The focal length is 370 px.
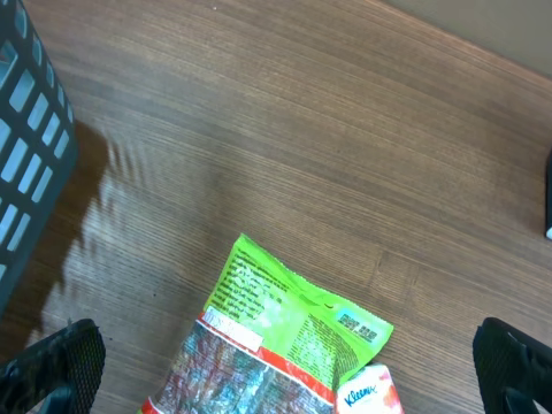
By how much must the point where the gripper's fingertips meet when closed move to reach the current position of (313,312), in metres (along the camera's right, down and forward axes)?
(0.025, 0.045, 0.183)

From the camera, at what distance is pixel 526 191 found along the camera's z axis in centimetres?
37.8

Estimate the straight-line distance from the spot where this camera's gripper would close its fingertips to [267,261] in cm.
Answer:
19.7

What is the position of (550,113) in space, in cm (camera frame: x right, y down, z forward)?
(31.6, -10.8, 41.4)

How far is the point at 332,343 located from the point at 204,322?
9.6 cm

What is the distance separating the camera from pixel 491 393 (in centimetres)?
8.6

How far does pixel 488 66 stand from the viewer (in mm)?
424

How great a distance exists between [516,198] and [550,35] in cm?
18.6

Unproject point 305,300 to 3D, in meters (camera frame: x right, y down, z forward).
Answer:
(0.022, 0.071, 0.281)

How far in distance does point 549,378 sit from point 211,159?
31.3cm

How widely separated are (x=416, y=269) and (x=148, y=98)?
0.984 ft

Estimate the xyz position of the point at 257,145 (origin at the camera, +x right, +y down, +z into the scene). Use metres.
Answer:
(-0.018, -0.059, 0.359)

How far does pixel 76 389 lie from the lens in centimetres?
8.5

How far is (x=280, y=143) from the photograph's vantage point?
363 mm

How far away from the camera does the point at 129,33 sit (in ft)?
1.255

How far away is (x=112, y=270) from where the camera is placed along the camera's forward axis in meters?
0.309

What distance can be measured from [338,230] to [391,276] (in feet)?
0.207

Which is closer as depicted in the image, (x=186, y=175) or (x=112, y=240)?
(x=112, y=240)

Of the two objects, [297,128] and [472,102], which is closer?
[297,128]

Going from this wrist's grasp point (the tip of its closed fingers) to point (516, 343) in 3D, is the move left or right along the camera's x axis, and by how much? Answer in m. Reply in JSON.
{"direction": "right", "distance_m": 0.049}

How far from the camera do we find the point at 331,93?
0.388 meters

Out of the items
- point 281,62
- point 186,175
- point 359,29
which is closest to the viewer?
point 186,175

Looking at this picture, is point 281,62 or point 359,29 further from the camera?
point 359,29

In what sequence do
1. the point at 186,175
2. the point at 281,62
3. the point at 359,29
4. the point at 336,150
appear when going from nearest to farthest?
the point at 186,175 < the point at 336,150 < the point at 281,62 < the point at 359,29

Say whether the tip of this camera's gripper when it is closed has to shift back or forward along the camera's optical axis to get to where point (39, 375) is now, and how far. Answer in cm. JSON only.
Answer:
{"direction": "back", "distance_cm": 2.2}

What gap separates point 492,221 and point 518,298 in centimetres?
7.6

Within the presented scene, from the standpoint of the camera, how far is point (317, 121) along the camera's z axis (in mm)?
376
